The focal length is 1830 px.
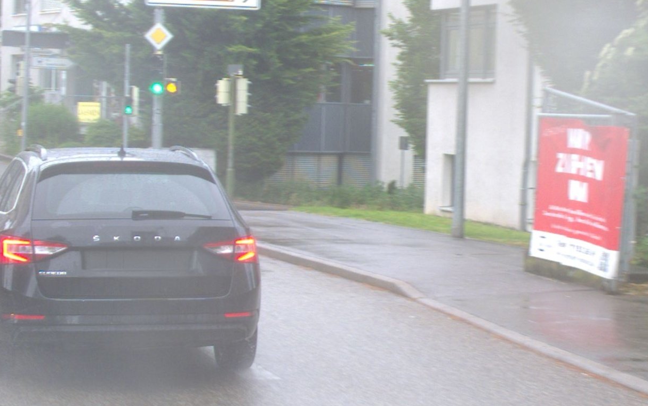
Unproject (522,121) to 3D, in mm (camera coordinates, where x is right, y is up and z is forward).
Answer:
(3734, 1525, 34340)

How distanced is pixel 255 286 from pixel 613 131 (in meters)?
8.37

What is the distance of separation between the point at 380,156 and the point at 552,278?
4429 centimetres

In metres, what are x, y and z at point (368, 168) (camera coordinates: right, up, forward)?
(1.56, 1.22, 64.01)

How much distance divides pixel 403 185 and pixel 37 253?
172 feet

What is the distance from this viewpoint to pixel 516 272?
66.4 ft

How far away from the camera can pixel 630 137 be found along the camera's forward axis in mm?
17997

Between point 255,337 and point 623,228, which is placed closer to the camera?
point 255,337

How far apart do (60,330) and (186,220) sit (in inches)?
37.7

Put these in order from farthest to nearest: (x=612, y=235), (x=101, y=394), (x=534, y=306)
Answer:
(x=612, y=235) → (x=534, y=306) → (x=101, y=394)

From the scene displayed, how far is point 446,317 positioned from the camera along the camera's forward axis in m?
16.6

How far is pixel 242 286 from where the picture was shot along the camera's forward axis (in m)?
10.8

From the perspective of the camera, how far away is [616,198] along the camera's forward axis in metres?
18.3

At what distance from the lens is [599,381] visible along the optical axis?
1225 centimetres

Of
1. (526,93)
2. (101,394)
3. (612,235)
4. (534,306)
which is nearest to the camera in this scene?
(101,394)

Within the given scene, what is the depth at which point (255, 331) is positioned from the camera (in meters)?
10.8

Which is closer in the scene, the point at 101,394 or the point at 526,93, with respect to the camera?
the point at 101,394

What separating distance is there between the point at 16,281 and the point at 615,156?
30.2ft

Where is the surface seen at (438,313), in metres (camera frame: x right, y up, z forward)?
(1.05, -1.01, 16.77)

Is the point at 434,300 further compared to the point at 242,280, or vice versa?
the point at 434,300

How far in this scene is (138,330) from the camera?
10618 millimetres

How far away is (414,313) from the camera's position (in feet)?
55.1

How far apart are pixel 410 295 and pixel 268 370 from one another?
25.8ft
